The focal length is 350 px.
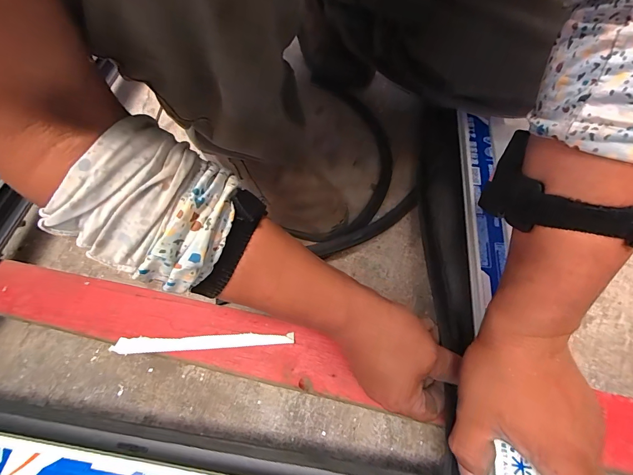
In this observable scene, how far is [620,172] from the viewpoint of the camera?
7.21 inches

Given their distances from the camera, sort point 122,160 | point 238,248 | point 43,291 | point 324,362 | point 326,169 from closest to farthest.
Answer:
1. point 122,160
2. point 238,248
3. point 324,362
4. point 43,291
5. point 326,169

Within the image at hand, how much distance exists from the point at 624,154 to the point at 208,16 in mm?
213

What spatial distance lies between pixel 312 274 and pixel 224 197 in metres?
0.082

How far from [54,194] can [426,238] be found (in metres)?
0.341

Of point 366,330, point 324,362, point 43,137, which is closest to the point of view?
point 43,137

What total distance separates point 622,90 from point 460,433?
22.1cm

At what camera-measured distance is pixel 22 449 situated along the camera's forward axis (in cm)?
26.9

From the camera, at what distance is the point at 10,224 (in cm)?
43.1

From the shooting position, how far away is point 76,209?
0.592 ft

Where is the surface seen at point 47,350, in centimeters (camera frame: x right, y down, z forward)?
(-31.4, 13.2, 40.7)

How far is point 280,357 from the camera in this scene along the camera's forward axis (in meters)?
0.345

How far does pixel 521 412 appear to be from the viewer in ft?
0.738

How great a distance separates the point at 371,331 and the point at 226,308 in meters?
0.181

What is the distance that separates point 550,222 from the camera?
0.707ft

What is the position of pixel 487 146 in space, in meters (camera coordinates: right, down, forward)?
(0.196, -0.104, 0.399)

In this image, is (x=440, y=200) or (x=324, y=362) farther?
(x=440, y=200)

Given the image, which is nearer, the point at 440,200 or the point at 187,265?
the point at 187,265

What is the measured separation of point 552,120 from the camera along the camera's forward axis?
0.204 m

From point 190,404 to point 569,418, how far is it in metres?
0.337

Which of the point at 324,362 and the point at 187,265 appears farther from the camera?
the point at 324,362

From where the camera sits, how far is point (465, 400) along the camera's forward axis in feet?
0.792

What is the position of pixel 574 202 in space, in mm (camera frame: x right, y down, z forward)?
(151, -21, 204)
